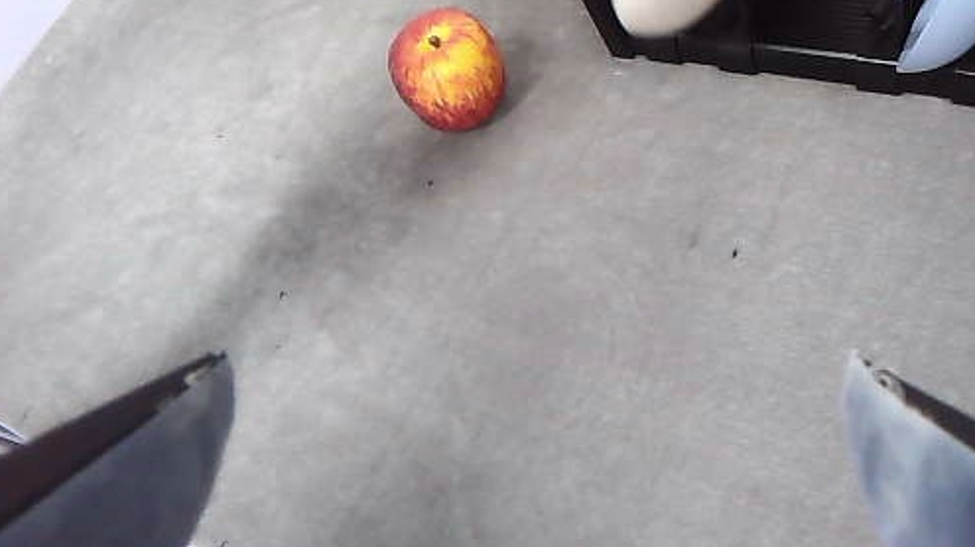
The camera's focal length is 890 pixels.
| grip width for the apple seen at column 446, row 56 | 0.079 m |
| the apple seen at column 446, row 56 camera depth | 0.544 m |
